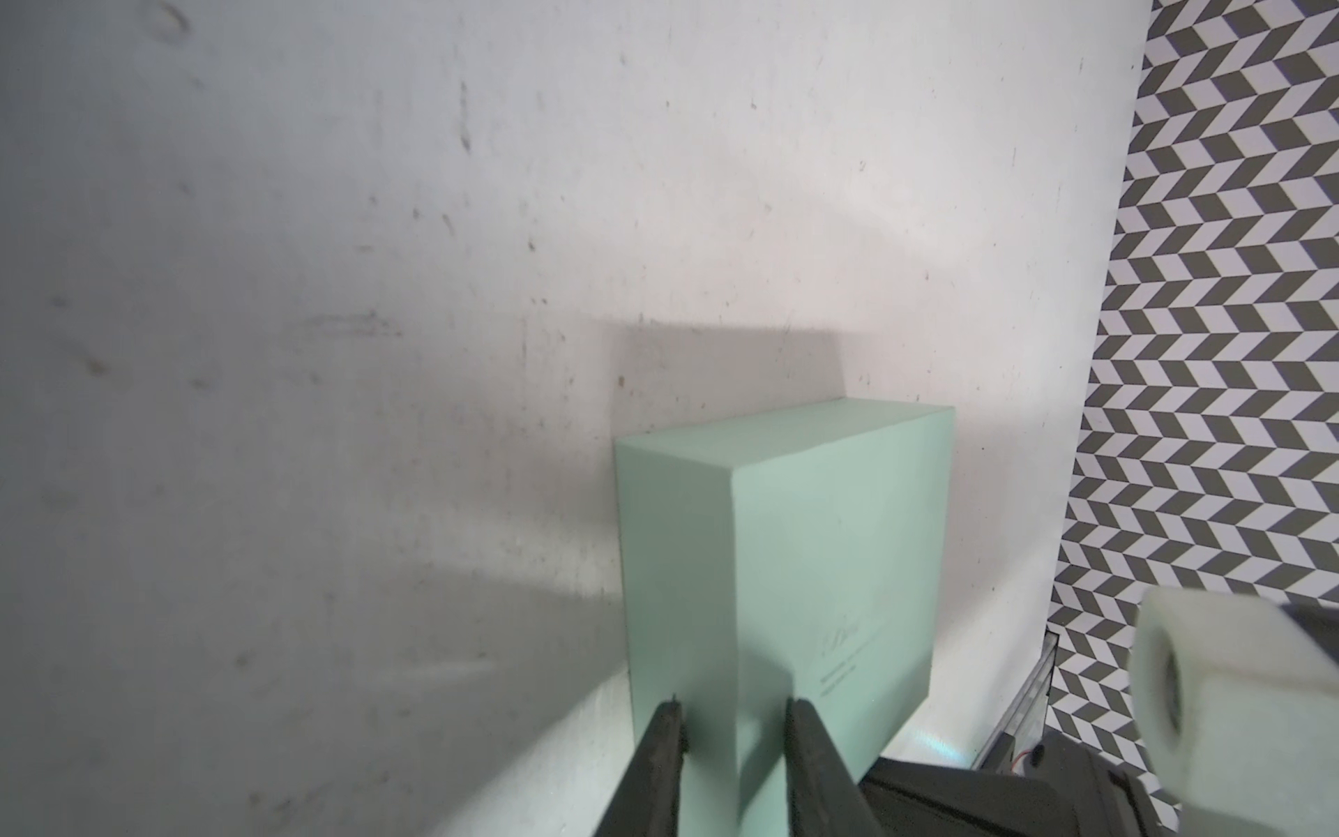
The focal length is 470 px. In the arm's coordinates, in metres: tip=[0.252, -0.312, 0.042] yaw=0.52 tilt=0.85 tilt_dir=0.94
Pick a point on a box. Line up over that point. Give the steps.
Box: at (835, 543)
Spot straight below the gripper: (698, 705)
Gap right in the picture ≈ 0.029 m
Gap up in the picture ≈ 0.028 m
Picture right, in the arm's axes = (cos(yaw), sin(yaw)) = (cos(0.52), sin(0.52)) = (0.868, 0.497)
Picture up, in the arm's axes = (-sin(yaw), cos(yaw)) = (-0.497, 0.868)
Move = gap right × picture right + gap up × picture up = 0.029 × (0.868, 0.497) + 0.028 × (-0.497, 0.868) = (0.011, 0.039) m
Target = tip + move = (0.252, -0.312) + (0.011, 0.039) = (0.263, -0.273) m
Length of the move = √(0.011² + 0.039²) = 0.041 m
Lined up to begin with (within 0.02 m)? 0.041 ≥ 0.02, so no
